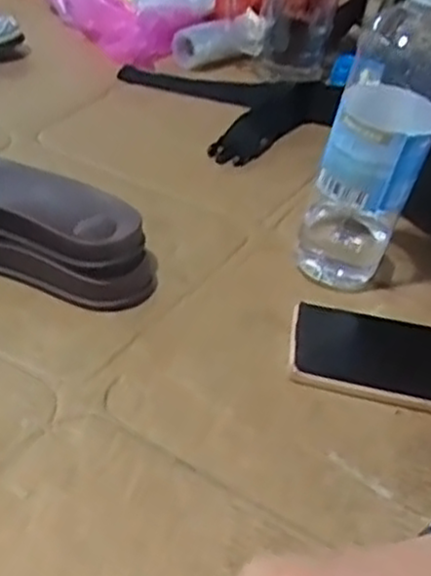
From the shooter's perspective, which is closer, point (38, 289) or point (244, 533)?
point (244, 533)

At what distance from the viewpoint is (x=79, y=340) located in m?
0.46

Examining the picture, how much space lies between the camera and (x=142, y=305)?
50.0 centimetres

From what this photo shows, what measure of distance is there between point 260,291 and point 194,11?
0.46m

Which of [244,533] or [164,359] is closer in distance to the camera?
[244,533]

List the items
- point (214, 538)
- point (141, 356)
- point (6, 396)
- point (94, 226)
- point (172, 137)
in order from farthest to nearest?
point (172, 137) > point (94, 226) > point (141, 356) > point (6, 396) > point (214, 538)

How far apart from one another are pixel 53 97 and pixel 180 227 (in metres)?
0.25

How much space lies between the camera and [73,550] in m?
0.33

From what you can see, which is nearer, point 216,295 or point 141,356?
point 141,356

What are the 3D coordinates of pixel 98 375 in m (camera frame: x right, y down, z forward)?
(-0.071, 0.053, 0.440)

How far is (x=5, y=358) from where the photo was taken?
43.5 centimetres

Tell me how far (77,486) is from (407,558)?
18.9 cm

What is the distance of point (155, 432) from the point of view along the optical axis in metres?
0.41

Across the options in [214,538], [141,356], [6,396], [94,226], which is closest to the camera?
[214,538]

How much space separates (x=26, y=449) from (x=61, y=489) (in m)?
0.03

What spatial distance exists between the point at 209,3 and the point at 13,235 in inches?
19.53

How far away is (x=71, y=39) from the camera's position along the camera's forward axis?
86.4 cm

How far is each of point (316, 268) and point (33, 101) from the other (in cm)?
34.2

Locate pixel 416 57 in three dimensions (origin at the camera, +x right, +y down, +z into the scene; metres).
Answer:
(0.114, -0.130, 0.470)

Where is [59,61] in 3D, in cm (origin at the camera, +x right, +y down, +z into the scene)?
(-16.8, -23.7, 81.9)

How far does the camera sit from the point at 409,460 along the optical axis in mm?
421

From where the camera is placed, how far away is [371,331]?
0.52 m

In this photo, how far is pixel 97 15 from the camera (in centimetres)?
84.9
